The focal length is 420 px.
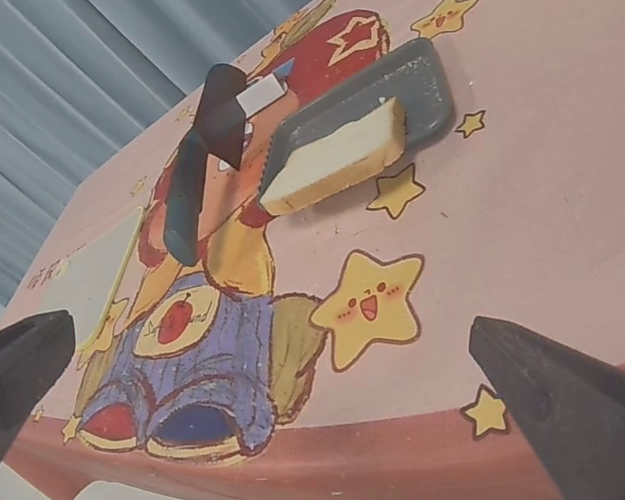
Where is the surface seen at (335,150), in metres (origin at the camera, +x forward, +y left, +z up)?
(0.258, -0.015, 0.061)

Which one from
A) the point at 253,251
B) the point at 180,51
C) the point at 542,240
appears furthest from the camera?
the point at 180,51

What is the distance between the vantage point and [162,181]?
20.95 inches

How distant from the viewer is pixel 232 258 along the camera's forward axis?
318 mm

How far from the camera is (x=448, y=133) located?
0.775 feet

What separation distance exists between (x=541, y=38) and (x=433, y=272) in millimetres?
156

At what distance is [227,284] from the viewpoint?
0.30 meters

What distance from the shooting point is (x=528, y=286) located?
0.17m

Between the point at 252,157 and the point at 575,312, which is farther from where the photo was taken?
the point at 252,157

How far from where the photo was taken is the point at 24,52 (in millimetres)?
1159

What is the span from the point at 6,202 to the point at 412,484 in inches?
95.42

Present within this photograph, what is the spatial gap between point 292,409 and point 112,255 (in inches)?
14.38

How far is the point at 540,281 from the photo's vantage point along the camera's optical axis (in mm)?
163

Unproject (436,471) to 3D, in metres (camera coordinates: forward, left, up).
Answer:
(0.160, -0.047, -0.087)

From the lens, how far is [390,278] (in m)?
0.21

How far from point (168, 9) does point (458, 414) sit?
1.25 meters

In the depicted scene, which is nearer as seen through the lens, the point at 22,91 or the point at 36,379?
the point at 36,379
